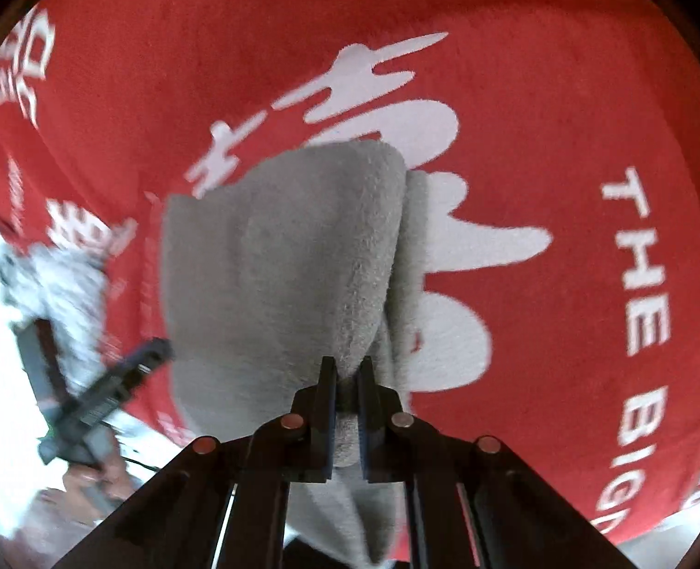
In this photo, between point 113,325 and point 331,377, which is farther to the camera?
point 113,325

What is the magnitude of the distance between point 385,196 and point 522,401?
13.1 centimetres

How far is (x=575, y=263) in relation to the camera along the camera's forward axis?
115 mm

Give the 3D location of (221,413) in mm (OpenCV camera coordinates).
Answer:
(-86, 86, 163)

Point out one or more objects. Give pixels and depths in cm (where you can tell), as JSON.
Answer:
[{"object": "pale crumpled cloth", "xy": [59, 283]}, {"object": "red blanket", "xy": [558, 117], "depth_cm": 11.9}]

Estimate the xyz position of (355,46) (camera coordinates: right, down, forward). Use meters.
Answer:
(0.006, -0.214, 0.188)

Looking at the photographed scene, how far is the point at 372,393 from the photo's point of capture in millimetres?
92

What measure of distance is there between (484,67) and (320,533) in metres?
0.32

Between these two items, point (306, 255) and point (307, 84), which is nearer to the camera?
point (306, 255)

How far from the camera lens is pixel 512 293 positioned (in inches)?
5.19

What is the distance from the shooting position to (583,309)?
0.365 ft

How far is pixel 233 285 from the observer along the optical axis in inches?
6.68

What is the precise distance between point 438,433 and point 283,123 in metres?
0.26

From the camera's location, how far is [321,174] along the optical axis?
0.512 ft

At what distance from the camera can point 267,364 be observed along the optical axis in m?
0.15

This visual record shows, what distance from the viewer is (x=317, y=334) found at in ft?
0.45

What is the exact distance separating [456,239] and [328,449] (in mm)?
125

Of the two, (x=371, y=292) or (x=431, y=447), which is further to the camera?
(x=371, y=292)
